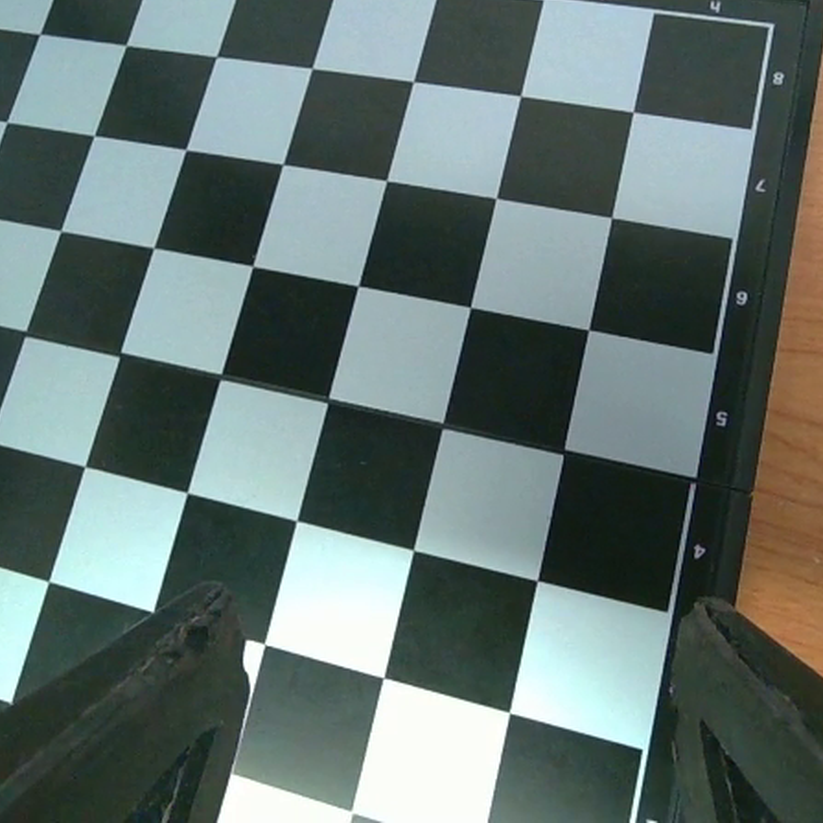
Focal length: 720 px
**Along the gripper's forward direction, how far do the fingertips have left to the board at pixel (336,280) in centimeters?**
11.9 cm

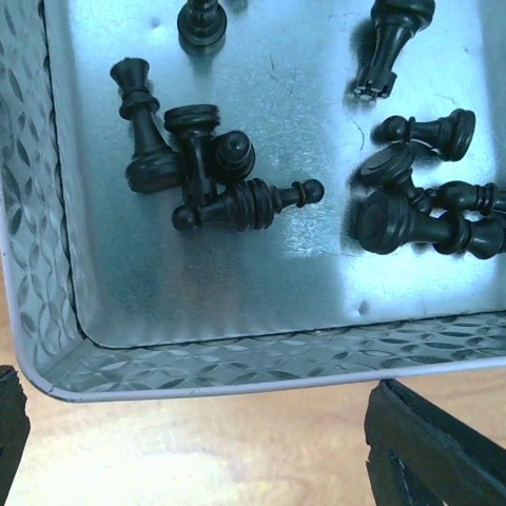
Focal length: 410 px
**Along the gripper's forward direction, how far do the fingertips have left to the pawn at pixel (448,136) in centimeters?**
5.9 cm

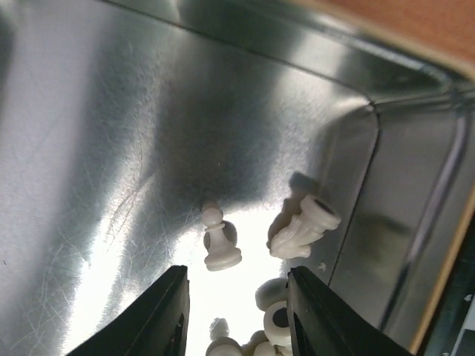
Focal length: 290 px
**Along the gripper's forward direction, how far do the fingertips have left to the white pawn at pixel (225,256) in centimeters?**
2.5 cm

